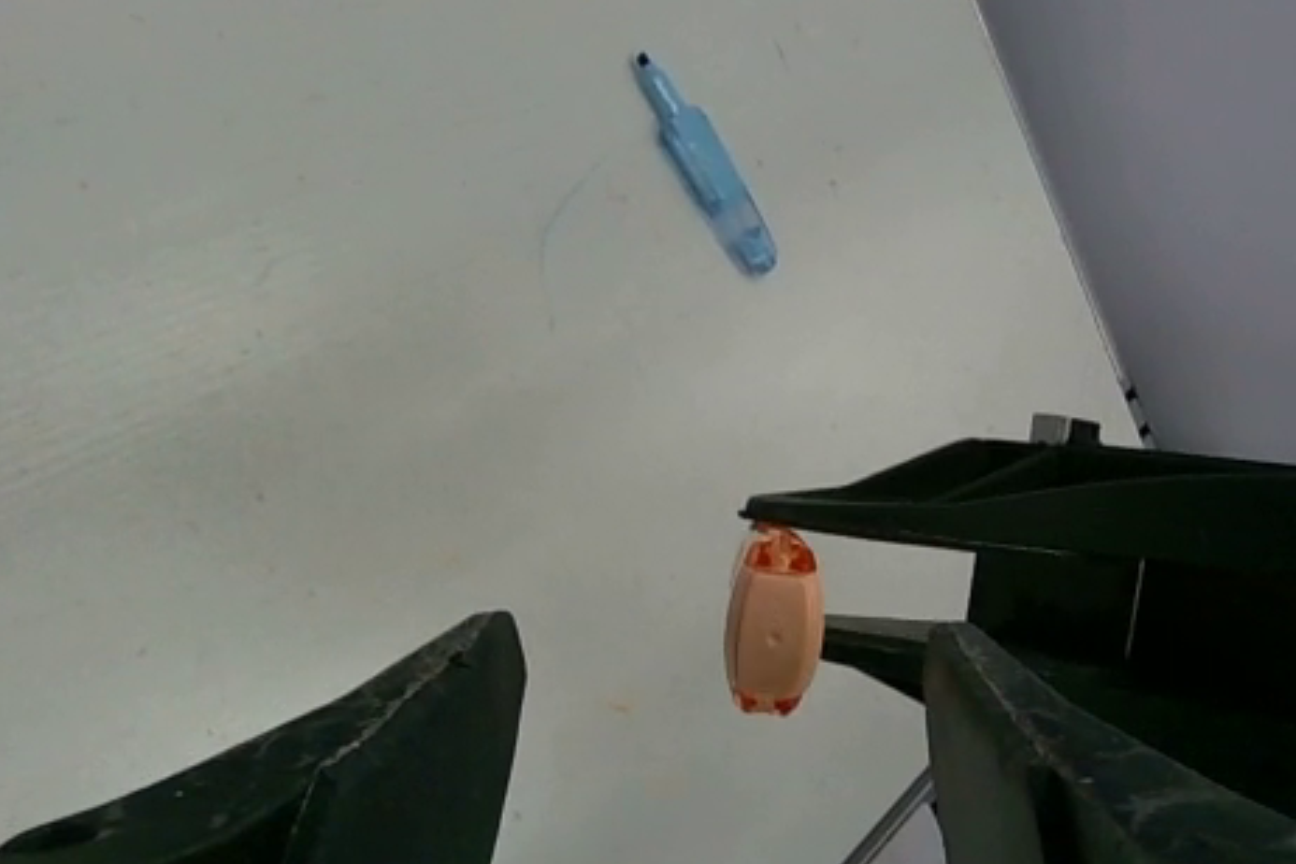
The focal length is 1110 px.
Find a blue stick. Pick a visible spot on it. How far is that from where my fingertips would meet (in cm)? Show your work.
Where the fingertips would meet: pixel (718, 642), depth ≈ 14.9 cm
Blue stick: pixel (702, 166), depth ≈ 52.1 cm
Ahead = object depth - fingertip depth = 52.1 - 14.9 = 37.2 cm
Right of the fingertips ≈ -2.1 cm
Down from the fingertips ≈ -18.3 cm
Straight-line distance = √(ahead² + right² + down²) = √(37.2² + (-2.1)² + (-18.3)²) = 41.5 cm
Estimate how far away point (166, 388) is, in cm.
37.2
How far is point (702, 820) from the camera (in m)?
0.501
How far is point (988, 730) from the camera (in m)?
0.103
